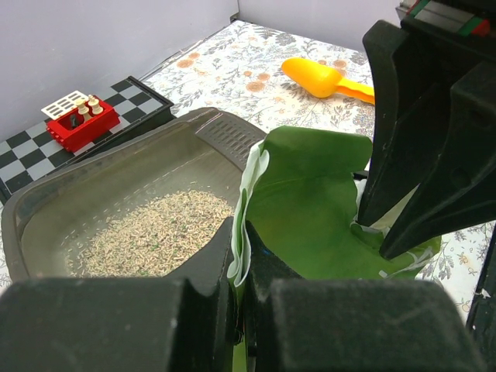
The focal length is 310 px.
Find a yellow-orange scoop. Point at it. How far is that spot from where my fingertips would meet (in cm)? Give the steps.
Where the fingertips would meet: at (239, 225), depth ≈ 14.9 cm
Yellow-orange scoop: at (322, 80), depth ≈ 56.8 cm
Ahead = object depth − fingertip depth = 56.8 − 14.9 = 41.9 cm
Right of the fingertips ≈ 15.3 cm
Down from the fingertips ≈ -22.0 cm
Straight-line distance = √(ahead² + right² + down²) = √(41.9² + 15.3² + (-22.0)²) = 49.7 cm
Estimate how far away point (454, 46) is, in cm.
10.5
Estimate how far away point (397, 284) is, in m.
0.03
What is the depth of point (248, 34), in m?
0.80
